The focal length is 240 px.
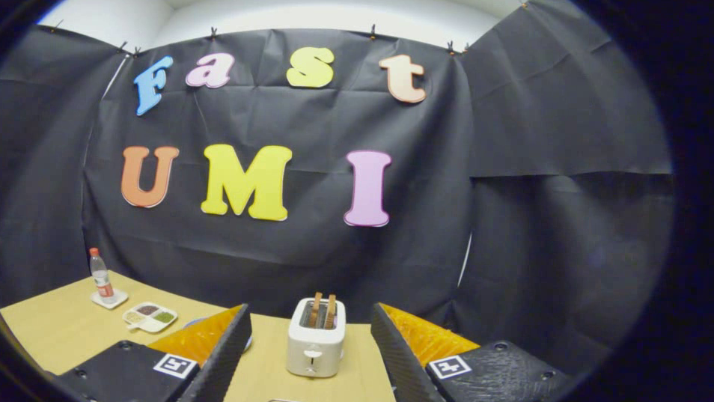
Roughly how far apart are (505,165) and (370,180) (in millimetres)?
502

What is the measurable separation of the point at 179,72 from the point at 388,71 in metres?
0.989

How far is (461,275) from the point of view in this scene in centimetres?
86.9

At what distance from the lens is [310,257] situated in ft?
2.783

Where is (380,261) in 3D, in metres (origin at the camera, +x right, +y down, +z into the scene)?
(0.094, 0.262, 0.891)

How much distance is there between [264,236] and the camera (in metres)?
0.836

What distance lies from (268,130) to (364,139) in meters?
0.369

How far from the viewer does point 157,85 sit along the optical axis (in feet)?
2.373

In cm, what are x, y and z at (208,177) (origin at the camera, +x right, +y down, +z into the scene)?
(-57.2, -11.1, 80.7)

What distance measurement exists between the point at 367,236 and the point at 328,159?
35.1 cm

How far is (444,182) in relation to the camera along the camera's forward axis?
88.3cm

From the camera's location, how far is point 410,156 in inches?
34.70

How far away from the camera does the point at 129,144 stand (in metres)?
0.704

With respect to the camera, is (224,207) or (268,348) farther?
(224,207)

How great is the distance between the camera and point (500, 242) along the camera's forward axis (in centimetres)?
70.5

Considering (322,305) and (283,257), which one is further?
(283,257)

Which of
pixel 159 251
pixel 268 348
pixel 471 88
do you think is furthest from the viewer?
pixel 471 88

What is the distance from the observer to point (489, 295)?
0.687m

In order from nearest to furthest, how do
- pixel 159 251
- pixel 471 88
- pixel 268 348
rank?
1. pixel 268 348
2. pixel 159 251
3. pixel 471 88

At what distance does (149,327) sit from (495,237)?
115.7 cm

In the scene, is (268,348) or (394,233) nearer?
(268,348)

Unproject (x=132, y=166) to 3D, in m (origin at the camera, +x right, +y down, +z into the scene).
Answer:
(-0.982, -0.186, 0.710)

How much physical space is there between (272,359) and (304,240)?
0.494 m
